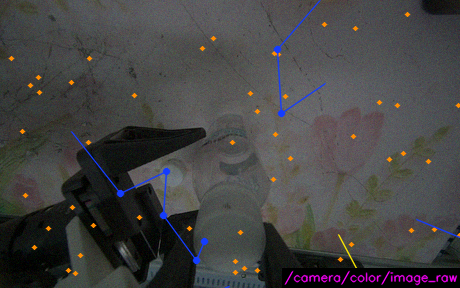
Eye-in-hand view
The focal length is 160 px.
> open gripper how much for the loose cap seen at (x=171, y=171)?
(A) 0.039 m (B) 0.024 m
(A) 0.039 m
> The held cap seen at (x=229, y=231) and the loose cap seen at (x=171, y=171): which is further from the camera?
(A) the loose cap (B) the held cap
(A) the loose cap
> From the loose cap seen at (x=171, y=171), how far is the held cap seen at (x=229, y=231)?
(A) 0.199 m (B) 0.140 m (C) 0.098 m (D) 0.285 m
(A) 0.199 m
